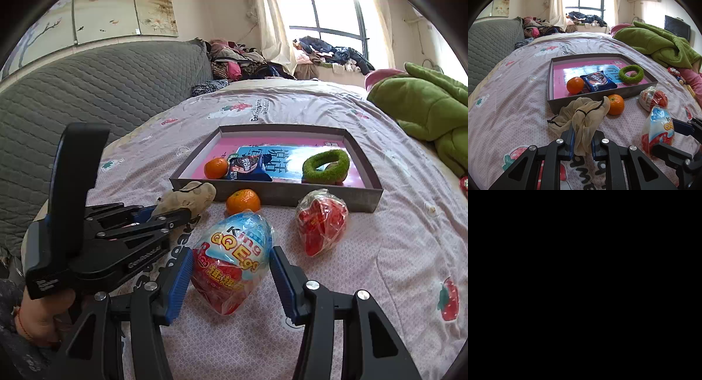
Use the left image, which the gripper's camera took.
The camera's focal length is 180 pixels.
Query: The blue-topped egg at (234,257) — depth in centimeters?
Result: 10.5
Query: Find the distance between the blue-topped egg at (234,257) and the spot at pixel (199,92). Use centimeters.
Result: 139.8
Query: Is the spot at pixel (199,92) nearer to the camera than the spot at pixel (203,309), or the other way round?
Result: spot at pixel (203,309)
Query: Give the depth of the spot at pixel (375,255) relative to the camera. Use centimeters.
Result: 14.0
Query: Give me the depth of the spot at pixel (193,265). Use centimeters.
Result: 11.2
Query: Along the viewing direction, how far away is the spot at pixel (95,207) in centimeters?
Result: 15.6
Query: what depth is the spot at pixel (88,233) at
Use centimeters.
Result: 10.0
Query: How far is it from the spot at pixel (375,255) over to the spot at pixel (95,207) in centimeters?
Result: 30.7
